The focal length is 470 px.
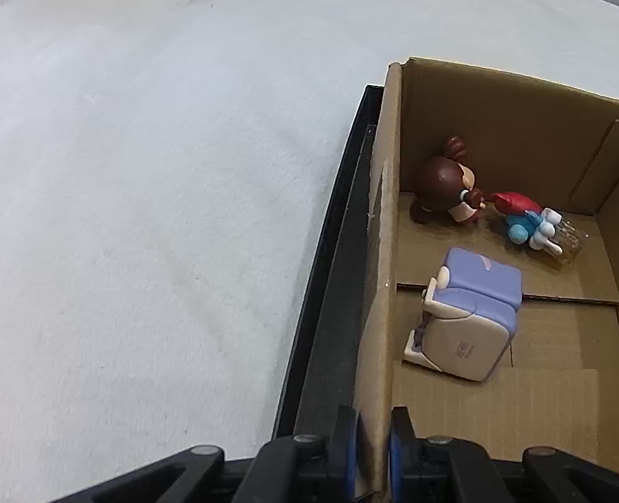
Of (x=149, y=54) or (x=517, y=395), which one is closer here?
(x=517, y=395)

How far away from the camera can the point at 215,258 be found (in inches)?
10.58

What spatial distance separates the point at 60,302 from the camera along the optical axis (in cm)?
25.9

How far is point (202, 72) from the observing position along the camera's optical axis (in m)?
0.382

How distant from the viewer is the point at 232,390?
0.736 feet

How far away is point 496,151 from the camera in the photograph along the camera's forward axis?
233 millimetres

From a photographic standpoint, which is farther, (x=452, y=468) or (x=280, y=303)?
(x=280, y=303)

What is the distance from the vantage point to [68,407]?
22.2 centimetres

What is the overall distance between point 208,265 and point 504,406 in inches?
6.90

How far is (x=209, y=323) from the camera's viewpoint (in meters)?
0.246

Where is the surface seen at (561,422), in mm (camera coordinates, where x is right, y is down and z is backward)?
(118, 79, -188)

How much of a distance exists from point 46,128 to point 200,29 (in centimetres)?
17.5

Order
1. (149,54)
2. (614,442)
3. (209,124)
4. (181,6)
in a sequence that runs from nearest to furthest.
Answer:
1. (614,442)
2. (209,124)
3. (149,54)
4. (181,6)

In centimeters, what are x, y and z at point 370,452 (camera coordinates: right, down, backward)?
(1.6, 5.5, -12.0)

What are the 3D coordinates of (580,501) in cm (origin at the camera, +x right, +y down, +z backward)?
(4.4, 4.1, -6.1)

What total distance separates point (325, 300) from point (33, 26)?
1.851 feet

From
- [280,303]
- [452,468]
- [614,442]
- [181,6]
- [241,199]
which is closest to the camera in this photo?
[452,468]

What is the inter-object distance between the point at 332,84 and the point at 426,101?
0.160m

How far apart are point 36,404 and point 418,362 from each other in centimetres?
20.9

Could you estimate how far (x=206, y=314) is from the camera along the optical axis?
249mm

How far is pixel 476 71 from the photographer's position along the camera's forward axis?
0.200 meters

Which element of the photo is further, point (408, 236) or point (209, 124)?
point (209, 124)

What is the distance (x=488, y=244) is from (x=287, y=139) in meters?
0.155
